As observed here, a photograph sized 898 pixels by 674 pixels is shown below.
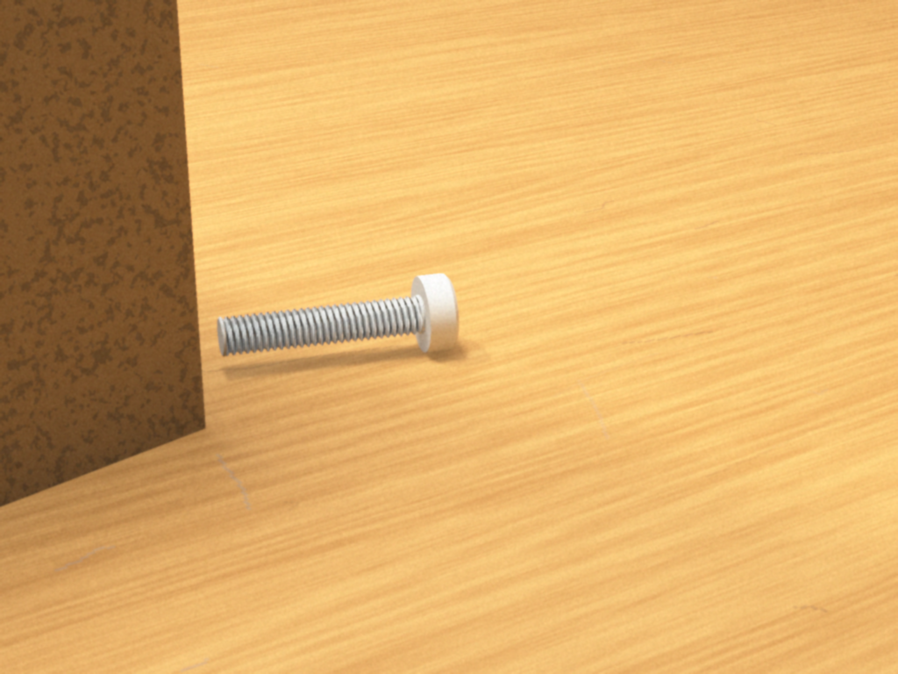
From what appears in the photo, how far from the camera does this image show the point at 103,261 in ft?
1.010

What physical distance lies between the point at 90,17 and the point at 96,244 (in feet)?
0.123

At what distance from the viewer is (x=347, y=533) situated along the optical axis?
0.967 feet

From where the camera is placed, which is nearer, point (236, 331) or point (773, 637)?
point (773, 637)

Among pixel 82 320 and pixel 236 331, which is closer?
pixel 82 320

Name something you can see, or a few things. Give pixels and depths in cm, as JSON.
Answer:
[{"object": "bolt", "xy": [352, 321], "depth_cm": 35.9}]

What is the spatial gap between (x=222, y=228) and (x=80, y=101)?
0.486ft

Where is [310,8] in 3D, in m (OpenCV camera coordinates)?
(-0.053, -0.125, 0.699)

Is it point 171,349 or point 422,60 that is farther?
point 422,60

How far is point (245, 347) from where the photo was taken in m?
0.355

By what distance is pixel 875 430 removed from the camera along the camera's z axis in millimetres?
329

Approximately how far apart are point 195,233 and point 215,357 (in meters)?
0.082

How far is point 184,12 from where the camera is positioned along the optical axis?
2.277 feet

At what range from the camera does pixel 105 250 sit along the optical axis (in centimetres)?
30.8

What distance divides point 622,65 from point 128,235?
32.0 cm

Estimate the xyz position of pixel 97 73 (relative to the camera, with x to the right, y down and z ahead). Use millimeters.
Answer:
(-57, -43, 298)

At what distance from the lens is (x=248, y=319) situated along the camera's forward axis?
0.356m

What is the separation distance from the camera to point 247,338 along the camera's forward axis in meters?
0.353
